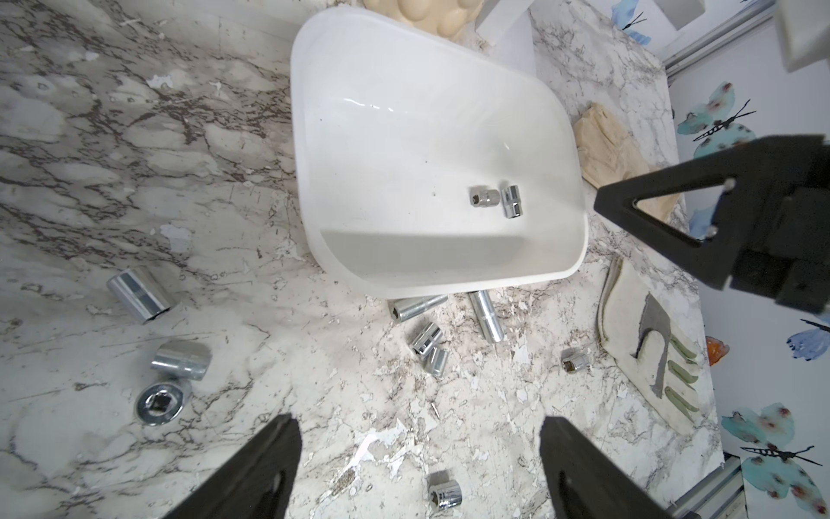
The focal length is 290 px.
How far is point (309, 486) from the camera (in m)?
0.189
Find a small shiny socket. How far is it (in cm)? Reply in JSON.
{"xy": [445, 494], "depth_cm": 22.2}
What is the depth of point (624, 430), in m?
0.367
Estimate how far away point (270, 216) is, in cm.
19.7
